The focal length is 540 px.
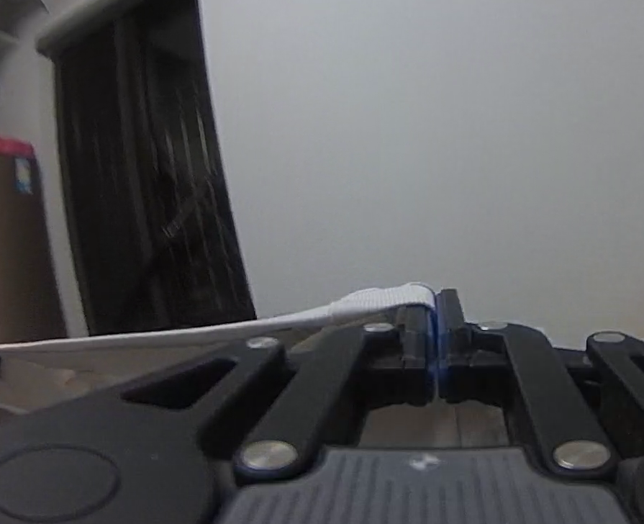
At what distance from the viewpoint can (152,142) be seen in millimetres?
1981

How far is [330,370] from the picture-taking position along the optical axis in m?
0.086

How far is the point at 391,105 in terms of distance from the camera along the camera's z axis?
4.790ft

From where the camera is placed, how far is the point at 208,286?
1.886 meters

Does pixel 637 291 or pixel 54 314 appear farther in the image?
pixel 54 314

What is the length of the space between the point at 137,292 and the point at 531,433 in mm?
2065

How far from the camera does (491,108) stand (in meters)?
1.351

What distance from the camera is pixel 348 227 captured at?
154.0 centimetres

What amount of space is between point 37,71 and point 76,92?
246 mm

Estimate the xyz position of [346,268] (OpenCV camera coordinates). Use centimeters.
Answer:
(7.0, 1.9, 155.3)

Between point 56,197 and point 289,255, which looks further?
point 56,197

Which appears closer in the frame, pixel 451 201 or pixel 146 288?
pixel 451 201

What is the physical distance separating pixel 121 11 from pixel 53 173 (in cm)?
74.0

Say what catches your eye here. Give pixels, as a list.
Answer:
- garment (201, 337)

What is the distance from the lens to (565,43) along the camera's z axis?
4.117ft

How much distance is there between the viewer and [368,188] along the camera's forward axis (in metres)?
1.506

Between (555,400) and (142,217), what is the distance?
203.1 cm

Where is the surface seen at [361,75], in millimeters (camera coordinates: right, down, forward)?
(106, -537, 1487)
